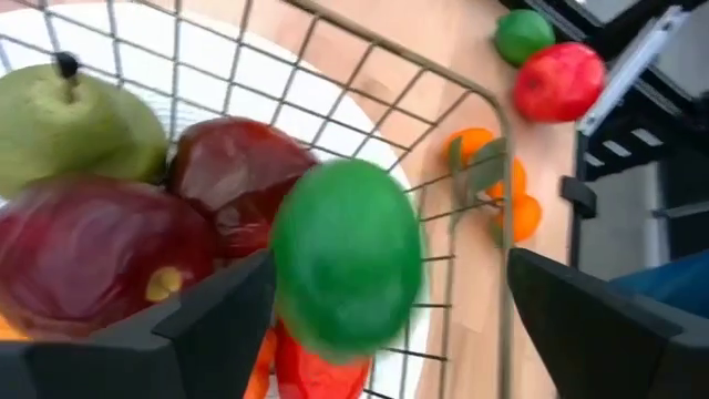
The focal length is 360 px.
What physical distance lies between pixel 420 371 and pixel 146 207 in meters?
0.221

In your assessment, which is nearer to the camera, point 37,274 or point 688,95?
point 37,274

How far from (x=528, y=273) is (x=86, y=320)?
13.3cm

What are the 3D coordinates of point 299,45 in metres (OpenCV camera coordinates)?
(-0.048, -0.130, 0.298)

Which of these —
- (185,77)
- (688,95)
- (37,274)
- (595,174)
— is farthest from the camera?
(595,174)

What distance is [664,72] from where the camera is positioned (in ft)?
1.728

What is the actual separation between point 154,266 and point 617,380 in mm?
134

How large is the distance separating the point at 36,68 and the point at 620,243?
7.392ft

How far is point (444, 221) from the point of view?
0.312 m

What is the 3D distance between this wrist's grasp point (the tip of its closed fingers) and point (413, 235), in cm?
3.1

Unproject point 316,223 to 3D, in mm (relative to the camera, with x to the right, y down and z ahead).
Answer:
(-14, 7, 125)

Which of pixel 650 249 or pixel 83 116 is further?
pixel 650 249

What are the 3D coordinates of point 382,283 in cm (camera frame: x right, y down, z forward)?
(0.9, 2.8, 12.4)

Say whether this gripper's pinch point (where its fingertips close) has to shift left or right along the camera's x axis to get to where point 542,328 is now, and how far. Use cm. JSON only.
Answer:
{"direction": "right", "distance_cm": 3.6}

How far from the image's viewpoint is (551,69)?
341 millimetres

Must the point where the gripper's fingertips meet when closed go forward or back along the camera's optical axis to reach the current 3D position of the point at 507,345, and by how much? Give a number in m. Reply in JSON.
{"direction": "forward", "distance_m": 0.040}

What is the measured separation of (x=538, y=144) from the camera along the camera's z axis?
0.393 meters

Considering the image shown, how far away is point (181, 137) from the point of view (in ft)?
0.612

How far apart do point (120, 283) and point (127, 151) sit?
2.90 inches

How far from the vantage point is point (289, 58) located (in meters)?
0.289

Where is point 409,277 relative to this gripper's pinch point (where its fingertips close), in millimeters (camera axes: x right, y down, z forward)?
(9, 8, 23)

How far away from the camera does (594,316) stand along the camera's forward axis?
0.071 m

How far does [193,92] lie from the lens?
249 mm

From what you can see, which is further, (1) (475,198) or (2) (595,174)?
(2) (595,174)

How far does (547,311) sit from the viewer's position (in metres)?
0.086

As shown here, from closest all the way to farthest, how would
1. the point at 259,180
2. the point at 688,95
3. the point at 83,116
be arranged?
1. the point at 83,116
2. the point at 259,180
3. the point at 688,95

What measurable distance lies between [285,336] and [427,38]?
31.5cm
